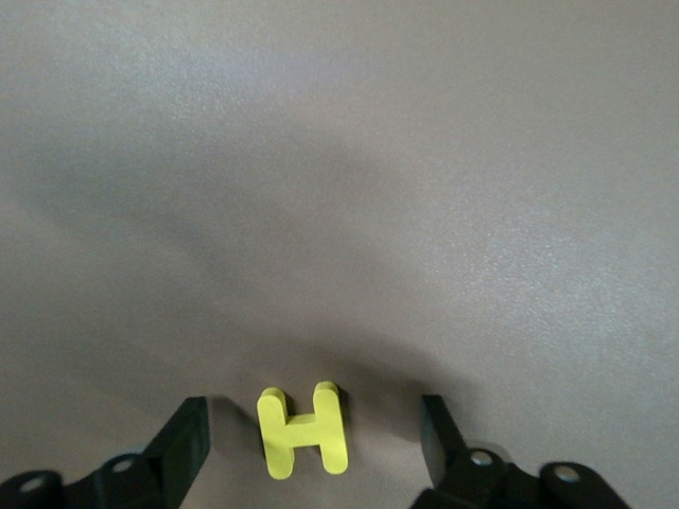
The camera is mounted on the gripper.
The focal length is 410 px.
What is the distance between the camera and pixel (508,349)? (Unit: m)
0.146 m.

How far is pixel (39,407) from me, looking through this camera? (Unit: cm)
16.0 cm.

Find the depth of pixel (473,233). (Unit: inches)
5.7 in.

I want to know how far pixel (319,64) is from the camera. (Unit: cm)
14.4 cm.

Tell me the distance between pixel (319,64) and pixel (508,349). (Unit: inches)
4.8 in.

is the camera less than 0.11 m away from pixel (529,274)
Nope.

